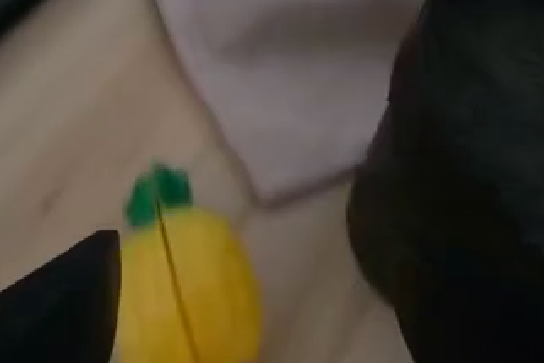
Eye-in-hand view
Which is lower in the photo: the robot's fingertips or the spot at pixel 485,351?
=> In the photo, the spot at pixel 485,351 appears lower than the robot's fingertips.
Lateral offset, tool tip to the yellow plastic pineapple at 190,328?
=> From here, 0.015 meters left.
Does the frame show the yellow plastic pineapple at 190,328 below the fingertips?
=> Yes.
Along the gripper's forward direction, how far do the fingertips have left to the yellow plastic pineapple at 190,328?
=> I'd say 0.030 meters.
